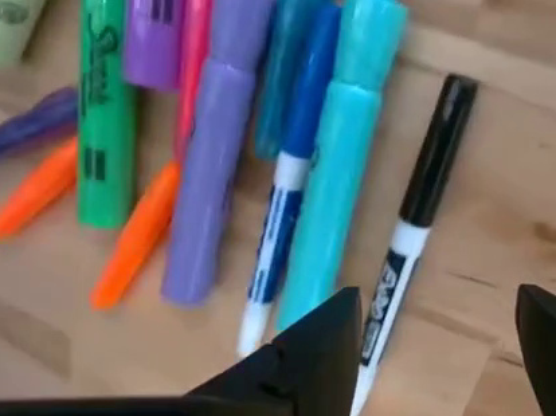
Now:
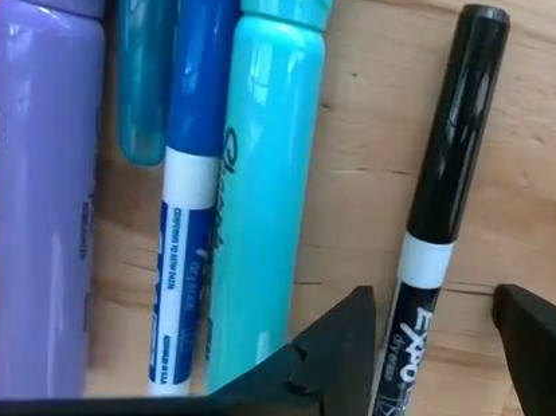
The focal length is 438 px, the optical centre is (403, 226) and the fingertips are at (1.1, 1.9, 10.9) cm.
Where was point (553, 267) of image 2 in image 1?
[529, 269]
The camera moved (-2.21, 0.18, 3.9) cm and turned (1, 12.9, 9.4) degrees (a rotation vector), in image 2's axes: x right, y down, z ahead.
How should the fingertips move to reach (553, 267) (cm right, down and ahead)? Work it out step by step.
Match in image 1: (529, 269)
Lens distortion: small
Without the rotation = (529, 269) rotated by (-1, -12.9, -9.4) degrees = (433, 262)
Shift in x = 433 − 553 = -120 px
Pixels from centre = 433 − 403 = 30 px
Depth = (focal length × move right − pixels from centre × move ahead) / shift = (438 × (-2.21) − 30 × 3.9) / (-120) = (-967.98 − 117) / (-120) = -1084.98 / (-120) = 9.0 cm
Right of the camera = (x − centre x) × depth / focal length = (553 − 403) × 9.0 / 438 = 3.1 cm
Down from the camera = (y − centre y) × depth / focal length = (267 − 226) × 9.0 / 438 = 0.8 cm
From the fingertips = (right, down, depth) − fingertips = (3.1, 0.8, 9.0) − (1.1, 1.9, 10.9) = (2.0, -1.1, -1.9) cm
Would the fingertips close on that exact spot? maybe
